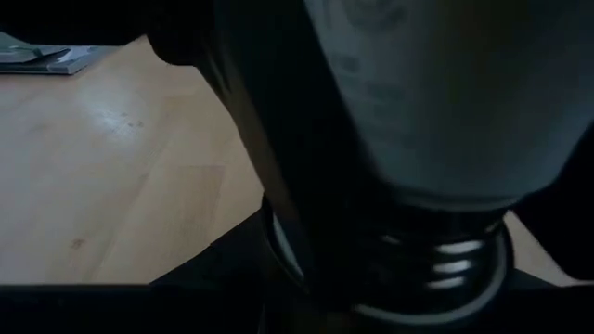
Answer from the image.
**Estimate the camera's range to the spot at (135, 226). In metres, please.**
Maybe 0.152 metres.

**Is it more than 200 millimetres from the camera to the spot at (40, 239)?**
nope

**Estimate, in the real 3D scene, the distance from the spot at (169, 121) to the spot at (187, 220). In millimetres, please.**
About 112 millimetres, straight-line.

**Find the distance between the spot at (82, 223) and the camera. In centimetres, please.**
Somewhere near 15.2 centimetres.

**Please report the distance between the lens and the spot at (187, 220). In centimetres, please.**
Around 15.6 centimetres.

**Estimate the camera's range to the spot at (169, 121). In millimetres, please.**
Maybe 237 millimetres.

